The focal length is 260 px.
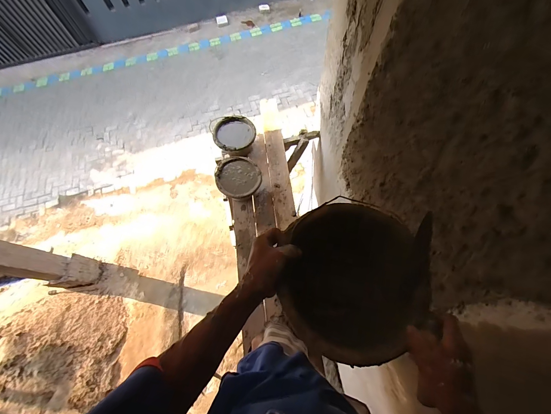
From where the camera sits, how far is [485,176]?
1.759 feet

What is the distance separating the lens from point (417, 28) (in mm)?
653

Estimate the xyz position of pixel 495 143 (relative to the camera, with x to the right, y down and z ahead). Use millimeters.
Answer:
(423, -121, 503)

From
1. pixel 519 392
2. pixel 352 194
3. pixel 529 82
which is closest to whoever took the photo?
pixel 529 82

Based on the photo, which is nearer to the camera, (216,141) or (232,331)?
(232,331)

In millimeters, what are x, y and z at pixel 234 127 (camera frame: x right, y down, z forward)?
(-244, -467, 1542)

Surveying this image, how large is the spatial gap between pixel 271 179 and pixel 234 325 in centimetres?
124.3

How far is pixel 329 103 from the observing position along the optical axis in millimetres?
1453

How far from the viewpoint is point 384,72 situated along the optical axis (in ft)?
2.756

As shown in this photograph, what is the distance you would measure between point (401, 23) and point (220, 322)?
0.849 m

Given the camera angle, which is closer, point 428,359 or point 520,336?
point 428,359

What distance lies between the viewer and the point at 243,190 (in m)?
1.434

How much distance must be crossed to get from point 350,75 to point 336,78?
0.519 ft

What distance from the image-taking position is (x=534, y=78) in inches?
16.17

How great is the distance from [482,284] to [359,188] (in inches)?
28.08

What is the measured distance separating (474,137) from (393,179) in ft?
1.276

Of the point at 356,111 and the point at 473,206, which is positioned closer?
the point at 473,206

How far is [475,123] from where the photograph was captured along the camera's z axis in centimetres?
53.7

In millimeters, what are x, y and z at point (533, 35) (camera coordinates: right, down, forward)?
(395, -263, 402)

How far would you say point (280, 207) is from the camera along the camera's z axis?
152.6 centimetres

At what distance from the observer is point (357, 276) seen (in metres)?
0.556

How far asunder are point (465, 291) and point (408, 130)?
17.99 inches

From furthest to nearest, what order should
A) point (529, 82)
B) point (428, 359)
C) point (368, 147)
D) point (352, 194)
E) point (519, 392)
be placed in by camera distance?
point (352, 194) → point (368, 147) → point (519, 392) → point (529, 82) → point (428, 359)
